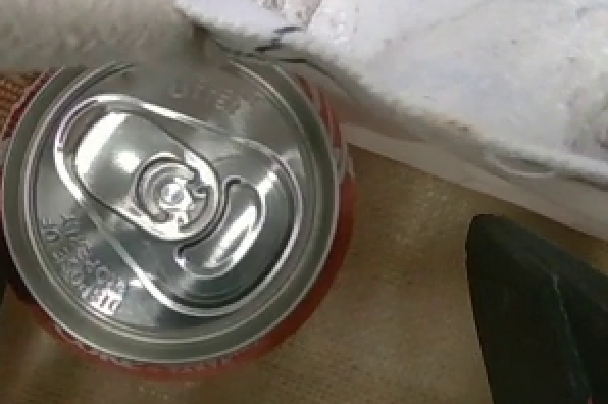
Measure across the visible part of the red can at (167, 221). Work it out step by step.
Actual span ≈ 5.5 cm
Edges: (5, 224), (352, 218)
Apparent span = √((352 − 5)² + (224 − 218)²) = 347 px
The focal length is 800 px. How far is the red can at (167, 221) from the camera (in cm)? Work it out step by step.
Depth = focal length × actual span ÷ apparent span = 800 × 5.5 ÷ 347 = 12.7 cm
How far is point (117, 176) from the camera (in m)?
0.125
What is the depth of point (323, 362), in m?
0.240
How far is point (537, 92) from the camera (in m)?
0.251
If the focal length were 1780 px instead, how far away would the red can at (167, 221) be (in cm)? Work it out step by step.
Depth = focal length × actual span ÷ apparent span = 1780 × 5.5 ÷ 347 = 28.2 cm
